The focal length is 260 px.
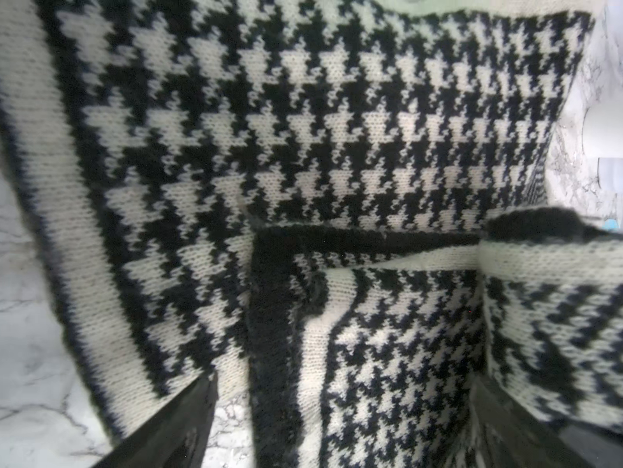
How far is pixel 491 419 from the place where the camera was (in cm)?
6.7

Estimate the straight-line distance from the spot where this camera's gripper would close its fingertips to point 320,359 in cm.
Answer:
5.3

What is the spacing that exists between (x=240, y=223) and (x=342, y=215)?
0.053m

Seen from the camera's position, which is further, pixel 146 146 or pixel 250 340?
pixel 250 340

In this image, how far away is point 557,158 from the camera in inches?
12.05

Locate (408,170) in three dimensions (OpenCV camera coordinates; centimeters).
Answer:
(5.5, -3.3, 14.4)

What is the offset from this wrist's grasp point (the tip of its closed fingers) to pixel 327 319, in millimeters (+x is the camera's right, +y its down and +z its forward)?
(-1, -11, 41)

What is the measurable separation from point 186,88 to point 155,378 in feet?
0.374

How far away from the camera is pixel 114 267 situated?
0.109 meters

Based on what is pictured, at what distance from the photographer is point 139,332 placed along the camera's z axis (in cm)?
11.4

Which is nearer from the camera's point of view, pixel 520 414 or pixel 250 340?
pixel 520 414

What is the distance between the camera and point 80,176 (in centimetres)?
10.2

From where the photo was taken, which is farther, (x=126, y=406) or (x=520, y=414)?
(x=126, y=406)

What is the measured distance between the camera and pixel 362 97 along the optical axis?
5.04 inches

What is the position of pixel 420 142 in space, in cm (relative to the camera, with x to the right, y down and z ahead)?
(6.1, -4.8, 14.1)

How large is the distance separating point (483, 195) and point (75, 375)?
222mm

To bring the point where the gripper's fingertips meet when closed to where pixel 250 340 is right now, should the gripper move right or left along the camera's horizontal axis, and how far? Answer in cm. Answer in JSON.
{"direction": "left", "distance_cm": 4.0}

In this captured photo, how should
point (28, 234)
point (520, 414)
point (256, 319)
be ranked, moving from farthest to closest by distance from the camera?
point (256, 319)
point (28, 234)
point (520, 414)

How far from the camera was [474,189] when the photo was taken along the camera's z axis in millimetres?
161

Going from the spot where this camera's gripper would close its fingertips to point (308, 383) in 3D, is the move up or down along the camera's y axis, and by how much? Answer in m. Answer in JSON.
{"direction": "down", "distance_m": 0.026}

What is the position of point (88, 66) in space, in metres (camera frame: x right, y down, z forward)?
(-0.076, -0.054, 0.100)

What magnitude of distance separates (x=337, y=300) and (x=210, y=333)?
62mm

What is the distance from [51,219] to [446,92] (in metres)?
0.183

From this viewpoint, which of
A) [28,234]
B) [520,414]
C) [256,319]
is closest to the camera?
[520,414]

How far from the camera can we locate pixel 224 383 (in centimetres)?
13.3

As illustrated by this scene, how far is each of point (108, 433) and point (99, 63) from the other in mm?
132

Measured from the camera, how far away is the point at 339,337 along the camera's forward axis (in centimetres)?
14.3
